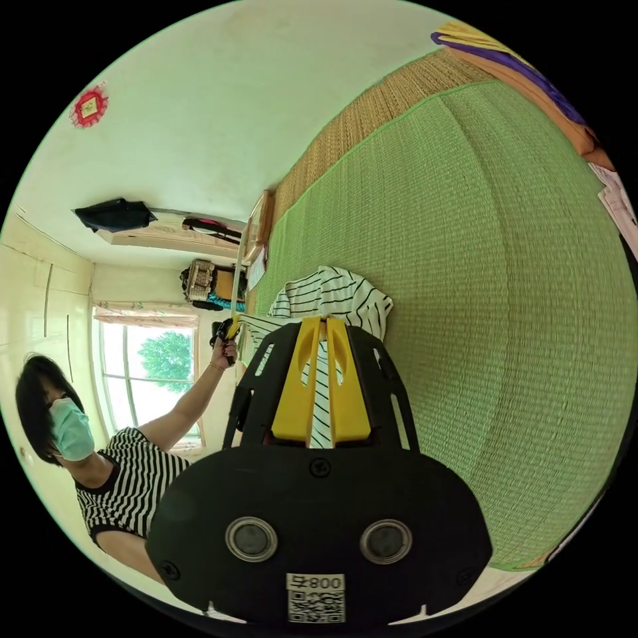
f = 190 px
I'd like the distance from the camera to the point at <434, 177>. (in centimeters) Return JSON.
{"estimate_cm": 18.3}
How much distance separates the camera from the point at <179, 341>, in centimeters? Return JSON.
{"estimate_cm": 242.9}
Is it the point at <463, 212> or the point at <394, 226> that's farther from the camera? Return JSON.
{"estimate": "point at <394, 226>"}
